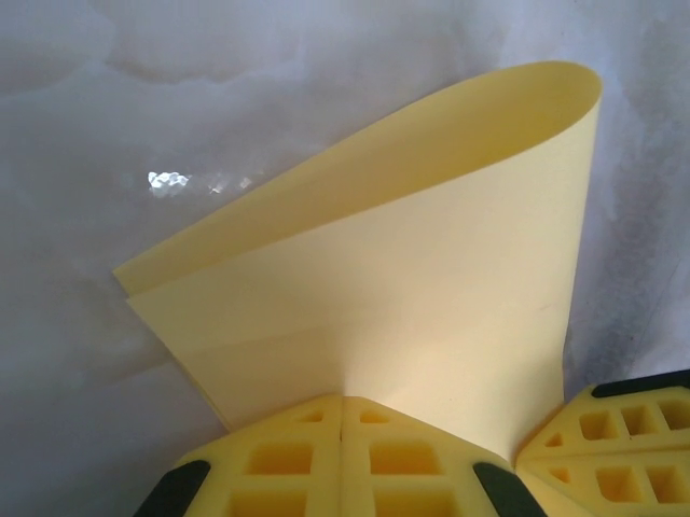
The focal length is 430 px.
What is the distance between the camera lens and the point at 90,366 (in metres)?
0.063

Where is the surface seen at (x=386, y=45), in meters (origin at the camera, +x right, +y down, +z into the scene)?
(0.009, -0.040, 0.079)

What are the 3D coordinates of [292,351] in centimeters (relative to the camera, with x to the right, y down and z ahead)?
(-0.8, 1.7, 7.8)

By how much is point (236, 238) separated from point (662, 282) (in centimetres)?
20.3

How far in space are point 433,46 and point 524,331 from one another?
0.077m

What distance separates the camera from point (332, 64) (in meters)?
0.073

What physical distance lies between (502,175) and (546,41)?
1.68 inches

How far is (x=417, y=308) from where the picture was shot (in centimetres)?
9.2

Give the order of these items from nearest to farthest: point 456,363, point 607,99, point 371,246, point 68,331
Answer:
point 68,331, point 371,246, point 456,363, point 607,99

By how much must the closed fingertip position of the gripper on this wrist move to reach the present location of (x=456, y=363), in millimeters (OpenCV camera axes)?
(29, -9, 12)

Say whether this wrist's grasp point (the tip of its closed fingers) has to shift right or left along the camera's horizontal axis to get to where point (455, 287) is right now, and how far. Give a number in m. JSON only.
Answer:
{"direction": "right", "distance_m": 0.026}

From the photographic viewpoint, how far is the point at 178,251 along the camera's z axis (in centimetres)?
6.5

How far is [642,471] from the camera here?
0.360ft

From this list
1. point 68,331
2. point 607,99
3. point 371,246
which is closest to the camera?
point 68,331

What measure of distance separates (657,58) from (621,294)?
0.085 meters

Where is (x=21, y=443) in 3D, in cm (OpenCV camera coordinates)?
(-4.5, 2.6, 6.0)

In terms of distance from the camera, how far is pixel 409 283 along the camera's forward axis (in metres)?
0.089

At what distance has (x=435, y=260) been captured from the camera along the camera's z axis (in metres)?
0.090

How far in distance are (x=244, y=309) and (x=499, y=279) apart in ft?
0.208

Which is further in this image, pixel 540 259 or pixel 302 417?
pixel 540 259

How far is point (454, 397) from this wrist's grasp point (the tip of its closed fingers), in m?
0.033

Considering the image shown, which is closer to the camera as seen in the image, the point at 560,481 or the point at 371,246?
the point at 371,246

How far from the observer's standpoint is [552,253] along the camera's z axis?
0.361 ft

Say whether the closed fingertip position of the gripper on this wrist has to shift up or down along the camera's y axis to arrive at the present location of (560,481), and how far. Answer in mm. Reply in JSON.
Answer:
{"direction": "down", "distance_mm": 28}

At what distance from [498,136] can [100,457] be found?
0.094 meters

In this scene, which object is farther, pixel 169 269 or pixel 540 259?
pixel 540 259

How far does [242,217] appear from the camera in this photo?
69 millimetres
